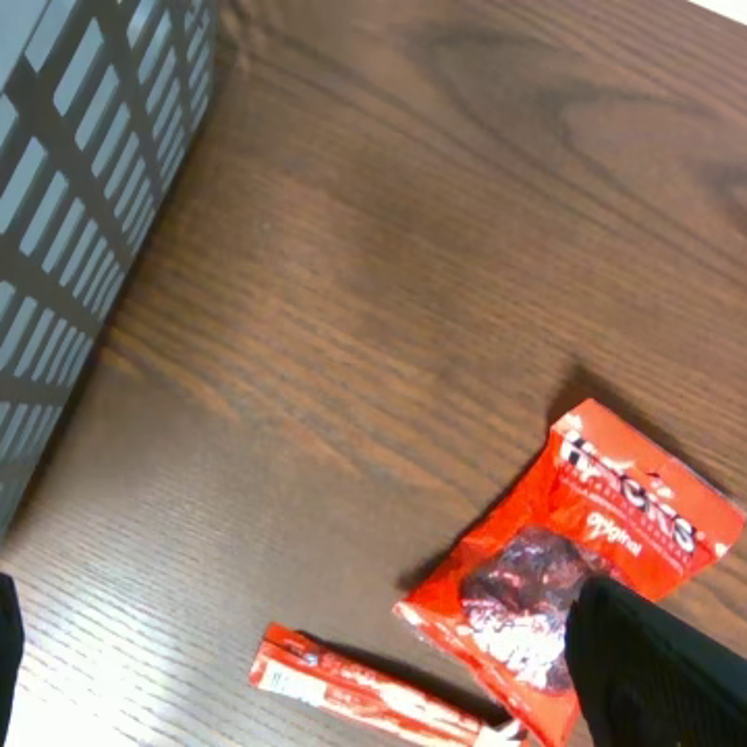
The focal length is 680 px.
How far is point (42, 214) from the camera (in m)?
0.20
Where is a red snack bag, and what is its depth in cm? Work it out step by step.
Position in the image: (609, 511)
Endpoints: (477, 677), (670, 456)
Size in the image = √((670 − 477)² + (677 − 456)²) = 293 px
Real size ≈ 15.4 cm
Depth = focal length × real size / size in the image = 680 × 15.4 / 293 = 35.7 cm
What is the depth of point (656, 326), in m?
0.39
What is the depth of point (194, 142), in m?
0.40
